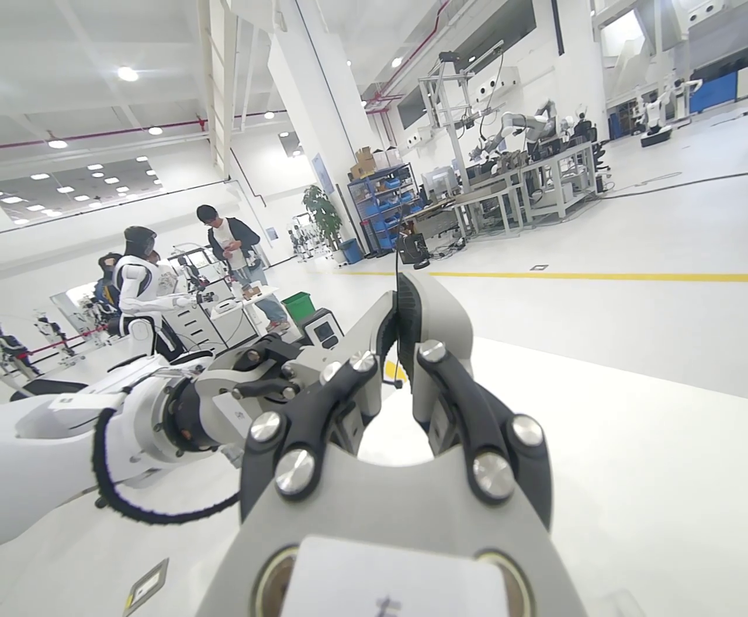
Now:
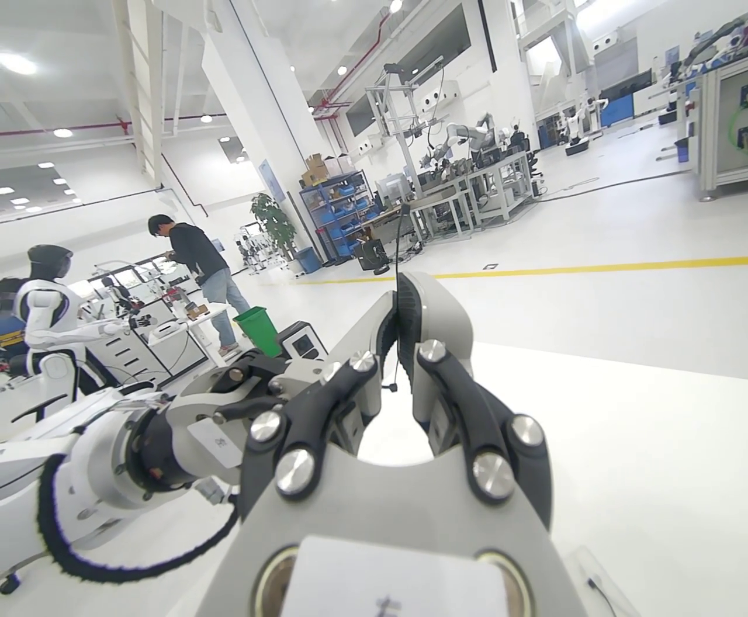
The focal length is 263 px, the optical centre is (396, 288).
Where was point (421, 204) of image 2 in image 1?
[467, 198]
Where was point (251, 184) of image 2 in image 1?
[305, 177]
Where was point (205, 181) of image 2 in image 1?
[265, 174]
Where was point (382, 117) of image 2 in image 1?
[433, 108]
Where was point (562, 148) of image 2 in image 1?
[637, 138]
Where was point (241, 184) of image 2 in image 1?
[295, 177]
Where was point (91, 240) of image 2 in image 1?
[172, 224]
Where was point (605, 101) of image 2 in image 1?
[698, 83]
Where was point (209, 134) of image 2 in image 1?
[271, 130]
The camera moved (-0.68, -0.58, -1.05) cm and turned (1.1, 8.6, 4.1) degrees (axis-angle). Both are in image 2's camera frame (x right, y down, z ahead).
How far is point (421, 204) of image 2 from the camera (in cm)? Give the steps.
In image 1: (467, 198)
Lens distortion: small
Corrected for the turn = (467, 198) rotated by (-1.1, -8.6, -4.1) degrees = (420, 203)
Shift in x = 420 - 421 = -1 px, too small to triangulate
Depth by eye ≈ 396.0 cm
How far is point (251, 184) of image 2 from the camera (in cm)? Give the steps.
In image 1: (305, 177)
Lens distortion: small
Corrected for the turn = (305, 177) rotated by (-1.1, -8.6, -4.1) degrees = (251, 184)
Shift in x = 251 - 251 = 0 px, too small to triangulate
Depth by eye ≈ 604.5 cm
